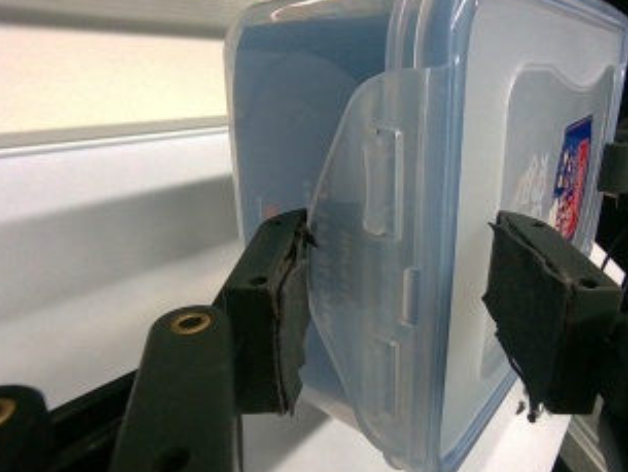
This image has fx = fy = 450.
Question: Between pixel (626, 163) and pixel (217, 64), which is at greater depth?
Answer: pixel (217, 64)

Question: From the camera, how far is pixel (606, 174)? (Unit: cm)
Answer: 20 centimeters

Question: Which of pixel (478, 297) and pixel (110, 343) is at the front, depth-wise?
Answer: pixel (478, 297)

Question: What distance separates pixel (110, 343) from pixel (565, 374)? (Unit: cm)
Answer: 17 centimeters

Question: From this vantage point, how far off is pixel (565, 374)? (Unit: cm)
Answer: 7 centimeters

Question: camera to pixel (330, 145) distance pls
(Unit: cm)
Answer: 11 centimeters

